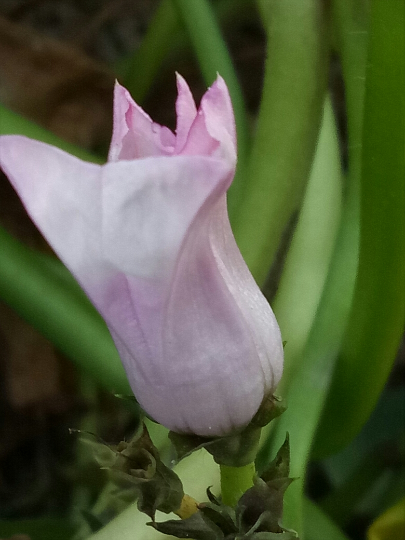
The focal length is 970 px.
Input: The length of the green sepal at 233,442 is what, in inches?
Output: 0.4
Input: Which is closer: the narrow grass-like leaf at 333,291, the green sepal at 233,442?
Output: green sepal
Input: What's the camera's distance to the yellow-green stem segment at 235,482, in inches?
Output: 3.6
Input: Checking: how far is the yellow-green stem segment at 235,482 from the green sepal at 233,442, in inches?
Output: 0.3
